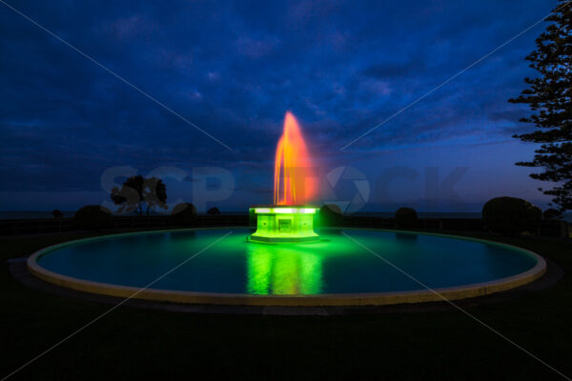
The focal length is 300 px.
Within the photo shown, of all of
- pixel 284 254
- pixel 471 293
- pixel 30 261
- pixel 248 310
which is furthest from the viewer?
pixel 284 254

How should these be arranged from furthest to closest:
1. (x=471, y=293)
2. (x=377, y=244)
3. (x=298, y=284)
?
(x=377, y=244) → (x=298, y=284) → (x=471, y=293)

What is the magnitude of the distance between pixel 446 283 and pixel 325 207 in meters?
27.3

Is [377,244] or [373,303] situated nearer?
[373,303]

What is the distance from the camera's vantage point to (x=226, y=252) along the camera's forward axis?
16.2 meters

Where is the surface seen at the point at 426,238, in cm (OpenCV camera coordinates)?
(1122, 384, 2380)

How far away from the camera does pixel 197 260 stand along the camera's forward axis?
547 inches

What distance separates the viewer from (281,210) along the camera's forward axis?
69.1 ft

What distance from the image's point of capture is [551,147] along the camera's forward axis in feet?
77.0

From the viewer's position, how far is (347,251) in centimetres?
1641

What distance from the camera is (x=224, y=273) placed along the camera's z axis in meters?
11.2

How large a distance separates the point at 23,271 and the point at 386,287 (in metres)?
12.7

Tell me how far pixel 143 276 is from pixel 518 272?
1402cm

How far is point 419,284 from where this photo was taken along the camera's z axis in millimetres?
9523

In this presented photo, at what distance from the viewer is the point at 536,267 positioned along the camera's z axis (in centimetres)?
1053

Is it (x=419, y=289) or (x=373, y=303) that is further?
(x=419, y=289)

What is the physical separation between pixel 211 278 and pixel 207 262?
123 inches

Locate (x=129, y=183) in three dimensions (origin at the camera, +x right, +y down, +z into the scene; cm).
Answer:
(-2792, -127, 5309)

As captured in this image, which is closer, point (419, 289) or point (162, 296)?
point (162, 296)

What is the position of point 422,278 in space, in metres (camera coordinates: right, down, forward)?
(4.77, 3.08, 10.41)

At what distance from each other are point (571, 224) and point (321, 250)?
1342 inches

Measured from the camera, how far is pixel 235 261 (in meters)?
13.7

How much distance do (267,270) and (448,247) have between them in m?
13.2
